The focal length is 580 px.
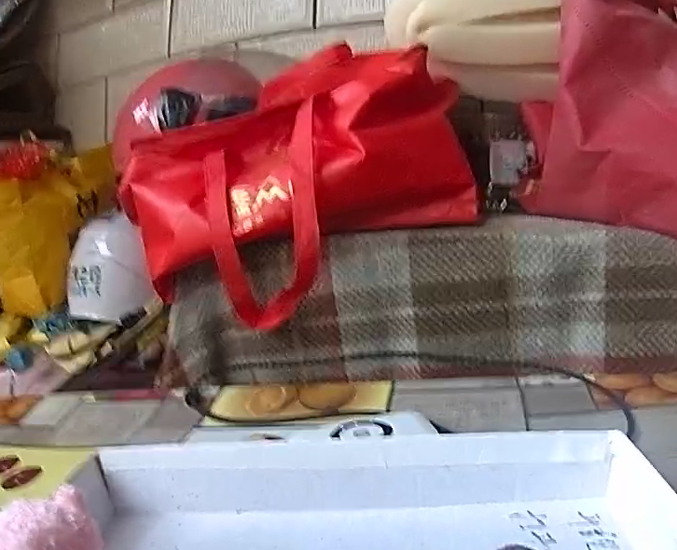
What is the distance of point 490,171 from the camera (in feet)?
2.311

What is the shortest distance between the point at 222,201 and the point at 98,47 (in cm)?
65.1

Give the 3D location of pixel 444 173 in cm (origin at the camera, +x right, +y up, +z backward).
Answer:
(10.5, 10.6, -58.7)

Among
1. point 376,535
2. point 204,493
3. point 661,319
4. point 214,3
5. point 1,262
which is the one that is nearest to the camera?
point 376,535

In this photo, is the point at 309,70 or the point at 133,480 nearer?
the point at 133,480

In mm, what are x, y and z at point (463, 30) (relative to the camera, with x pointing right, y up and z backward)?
(124, 286, -610)

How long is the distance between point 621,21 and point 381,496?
49.3 centimetres

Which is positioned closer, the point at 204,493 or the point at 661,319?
the point at 204,493

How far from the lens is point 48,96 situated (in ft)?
3.298

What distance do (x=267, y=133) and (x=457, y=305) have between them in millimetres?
274

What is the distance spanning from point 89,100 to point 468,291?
33.13 inches

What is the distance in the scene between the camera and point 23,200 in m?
0.756

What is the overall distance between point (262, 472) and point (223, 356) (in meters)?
0.379

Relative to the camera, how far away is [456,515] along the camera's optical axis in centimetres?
26.3

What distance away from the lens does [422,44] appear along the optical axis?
1.887 feet

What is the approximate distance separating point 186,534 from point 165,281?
0.412 meters

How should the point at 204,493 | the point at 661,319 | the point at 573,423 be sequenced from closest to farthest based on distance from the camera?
the point at 204,493
the point at 573,423
the point at 661,319

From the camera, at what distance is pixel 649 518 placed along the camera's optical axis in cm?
20.4

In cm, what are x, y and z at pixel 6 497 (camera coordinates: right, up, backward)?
(-25.7, -14.0, -35.6)

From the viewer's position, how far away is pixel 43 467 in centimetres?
40.0

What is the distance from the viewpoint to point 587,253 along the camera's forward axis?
510 millimetres

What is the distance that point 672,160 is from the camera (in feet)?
1.513
